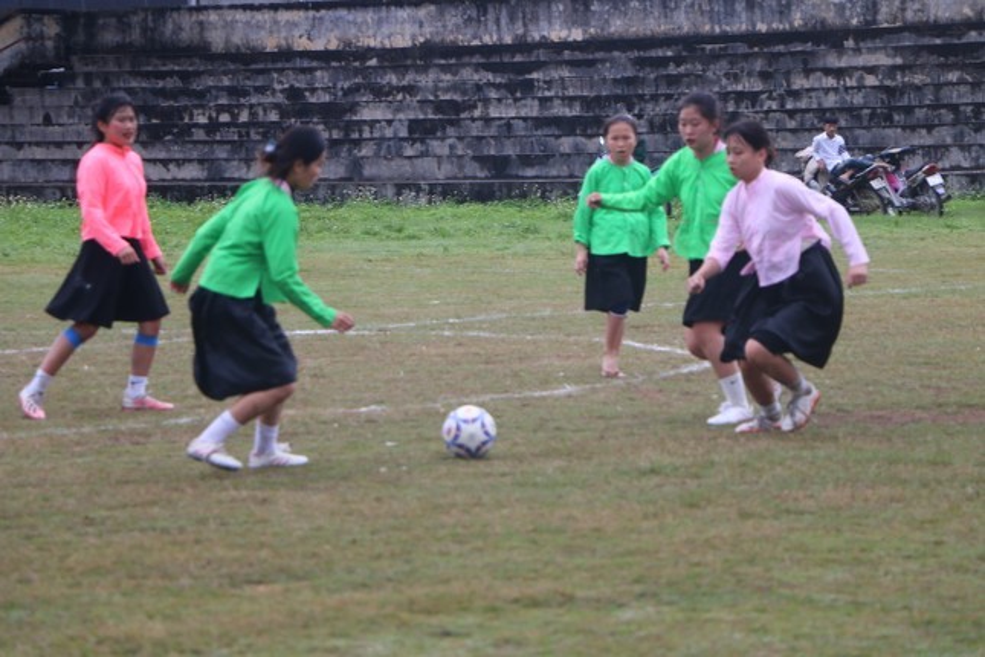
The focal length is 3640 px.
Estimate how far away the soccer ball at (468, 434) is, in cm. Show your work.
Endpoints: (440, 431), (497, 431)
Real span ~ 23.9 cm
Span in the image = 497 - 440 = 57 px
Depth = focal length * real span / span in the image = 3640 * 23.9 / 57 = 1526.2 cm
